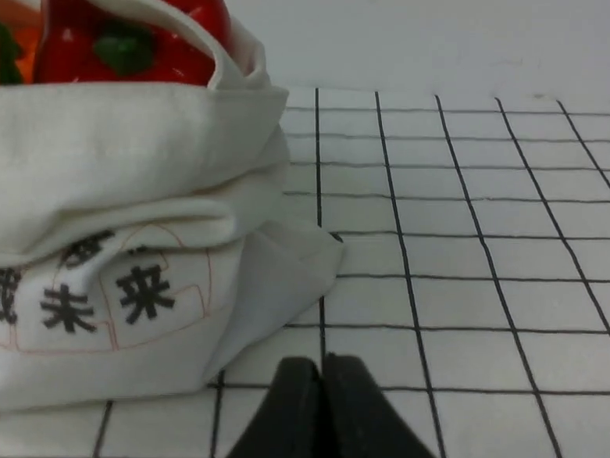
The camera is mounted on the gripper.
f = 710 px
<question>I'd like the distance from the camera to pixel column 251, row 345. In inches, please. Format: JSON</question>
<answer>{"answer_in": 13.5}</answer>
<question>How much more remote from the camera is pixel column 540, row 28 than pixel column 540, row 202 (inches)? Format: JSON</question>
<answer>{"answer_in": 3.4}</answer>
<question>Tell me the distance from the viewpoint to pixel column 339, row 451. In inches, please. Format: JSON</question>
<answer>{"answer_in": 3.6}</answer>
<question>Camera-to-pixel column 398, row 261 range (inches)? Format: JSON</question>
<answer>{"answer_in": 15.6}</answer>
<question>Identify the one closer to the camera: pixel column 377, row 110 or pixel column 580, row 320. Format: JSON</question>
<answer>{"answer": "pixel column 580, row 320"}</answer>
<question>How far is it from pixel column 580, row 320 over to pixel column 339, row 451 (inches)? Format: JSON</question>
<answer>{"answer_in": 11.9}</answer>
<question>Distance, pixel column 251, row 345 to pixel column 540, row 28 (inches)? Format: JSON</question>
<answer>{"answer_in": 13.5}</answer>
